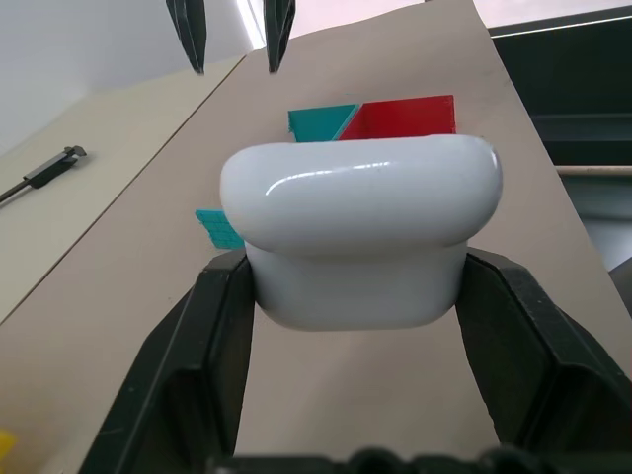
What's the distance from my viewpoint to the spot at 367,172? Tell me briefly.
The camera is 6.9 cm from the spot at 367,172.
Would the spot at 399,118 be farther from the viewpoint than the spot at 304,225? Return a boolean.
True
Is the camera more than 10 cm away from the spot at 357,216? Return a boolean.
False
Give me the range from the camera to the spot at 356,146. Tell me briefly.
Roughly 7.2 cm from the viewpoint.
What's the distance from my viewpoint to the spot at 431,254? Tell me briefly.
About 8.1 cm.
